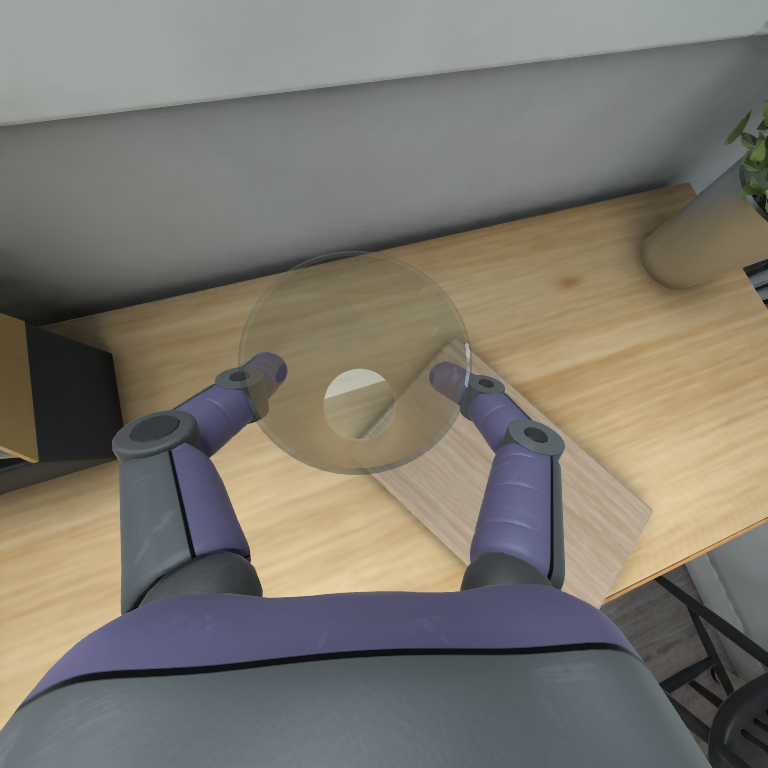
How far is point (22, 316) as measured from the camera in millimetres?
258

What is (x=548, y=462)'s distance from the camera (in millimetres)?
79

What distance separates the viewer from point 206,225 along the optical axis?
229mm

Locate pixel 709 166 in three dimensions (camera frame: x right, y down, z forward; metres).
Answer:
(0.467, -0.312, 0.388)

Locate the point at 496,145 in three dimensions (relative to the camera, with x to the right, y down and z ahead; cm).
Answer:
(10.2, -21.6, 24.5)

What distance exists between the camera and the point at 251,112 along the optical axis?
0.17 m

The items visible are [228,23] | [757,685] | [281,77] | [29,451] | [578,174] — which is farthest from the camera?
[757,685]

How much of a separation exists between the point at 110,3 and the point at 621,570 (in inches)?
19.69

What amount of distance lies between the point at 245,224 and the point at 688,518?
521 millimetres

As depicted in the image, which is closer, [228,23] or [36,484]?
[228,23]

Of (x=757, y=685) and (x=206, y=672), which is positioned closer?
(x=206, y=672)

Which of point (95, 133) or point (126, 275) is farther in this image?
point (126, 275)

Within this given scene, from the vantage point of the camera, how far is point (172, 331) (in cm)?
26.7

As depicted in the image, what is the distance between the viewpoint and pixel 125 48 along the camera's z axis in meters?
0.12

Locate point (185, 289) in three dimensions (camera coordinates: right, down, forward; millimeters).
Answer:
(-215, -102, 292)

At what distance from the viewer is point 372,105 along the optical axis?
0.605 feet

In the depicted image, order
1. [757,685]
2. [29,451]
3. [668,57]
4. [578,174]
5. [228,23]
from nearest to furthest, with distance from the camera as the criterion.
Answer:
[228,23], [29,451], [668,57], [578,174], [757,685]

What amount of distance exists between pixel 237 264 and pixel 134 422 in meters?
0.26

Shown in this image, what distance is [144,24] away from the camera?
11.6 cm

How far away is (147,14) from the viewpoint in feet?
0.37

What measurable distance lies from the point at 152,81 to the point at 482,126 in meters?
0.23

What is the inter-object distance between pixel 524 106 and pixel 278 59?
195mm

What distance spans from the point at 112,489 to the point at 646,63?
56.6cm
